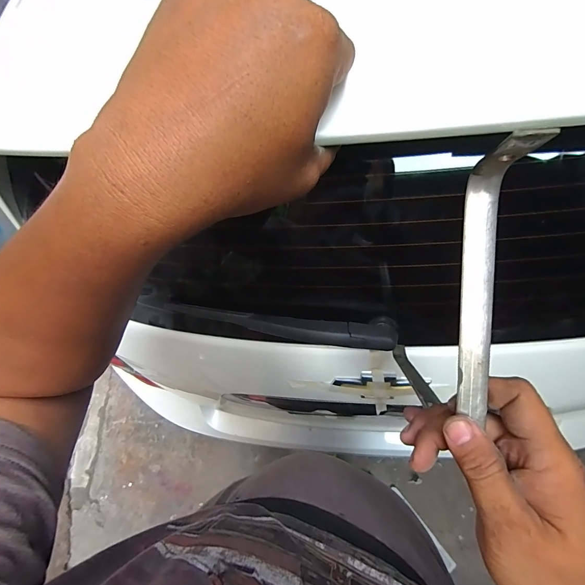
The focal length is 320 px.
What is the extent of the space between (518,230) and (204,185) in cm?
41.5

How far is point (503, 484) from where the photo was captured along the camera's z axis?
0.187m

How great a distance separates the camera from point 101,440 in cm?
154.4

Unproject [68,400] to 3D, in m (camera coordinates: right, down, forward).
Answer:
(-0.176, 0.085, 0.250)

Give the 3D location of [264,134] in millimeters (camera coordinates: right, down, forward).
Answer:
(-11, -65, 127)

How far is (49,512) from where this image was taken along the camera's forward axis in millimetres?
202

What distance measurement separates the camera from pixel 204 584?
0.200 m

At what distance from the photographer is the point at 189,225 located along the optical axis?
137 millimetres

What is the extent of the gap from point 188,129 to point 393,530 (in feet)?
1.276

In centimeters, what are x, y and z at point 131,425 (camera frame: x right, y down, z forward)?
(-79.3, 64.8, 156.5)

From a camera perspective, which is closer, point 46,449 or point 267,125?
point 267,125

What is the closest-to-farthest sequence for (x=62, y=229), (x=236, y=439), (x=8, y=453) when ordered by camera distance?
(x=62, y=229) → (x=8, y=453) → (x=236, y=439)

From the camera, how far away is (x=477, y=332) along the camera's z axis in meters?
0.211

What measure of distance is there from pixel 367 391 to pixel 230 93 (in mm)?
509

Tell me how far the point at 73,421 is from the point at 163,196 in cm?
22.4

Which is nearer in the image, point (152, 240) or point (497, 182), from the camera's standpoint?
point (152, 240)

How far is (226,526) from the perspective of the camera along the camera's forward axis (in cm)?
26.0

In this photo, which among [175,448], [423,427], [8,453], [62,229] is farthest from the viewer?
[175,448]

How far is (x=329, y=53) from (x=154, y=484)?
174.5 cm

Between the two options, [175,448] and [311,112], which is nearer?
[311,112]

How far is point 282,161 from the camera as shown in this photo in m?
0.139

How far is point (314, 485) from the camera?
0.354 metres

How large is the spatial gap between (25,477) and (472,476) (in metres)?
0.272
